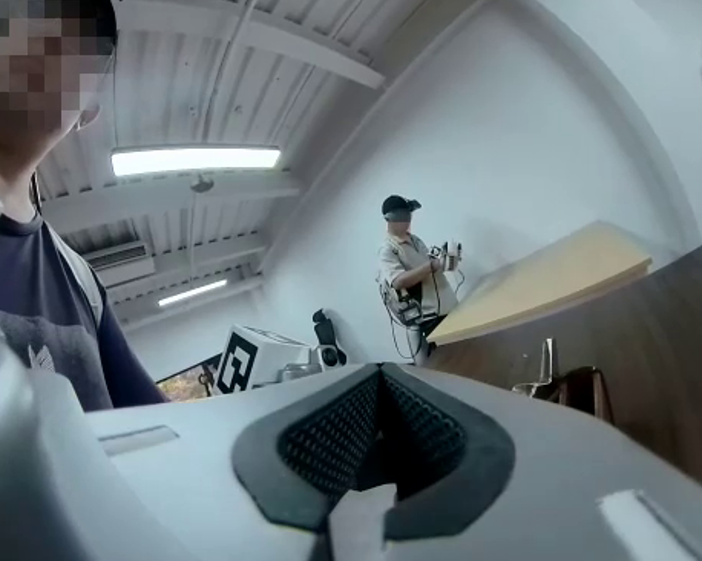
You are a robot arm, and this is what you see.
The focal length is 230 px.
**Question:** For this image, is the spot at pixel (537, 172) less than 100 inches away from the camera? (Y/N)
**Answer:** Y.

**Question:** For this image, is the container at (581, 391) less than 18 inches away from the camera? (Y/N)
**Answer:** Y.

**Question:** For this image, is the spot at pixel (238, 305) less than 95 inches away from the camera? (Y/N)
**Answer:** N.

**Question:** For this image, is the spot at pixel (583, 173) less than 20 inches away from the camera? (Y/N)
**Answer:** N.

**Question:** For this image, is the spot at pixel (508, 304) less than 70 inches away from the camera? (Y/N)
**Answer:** Y.

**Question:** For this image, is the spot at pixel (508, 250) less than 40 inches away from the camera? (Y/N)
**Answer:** N.

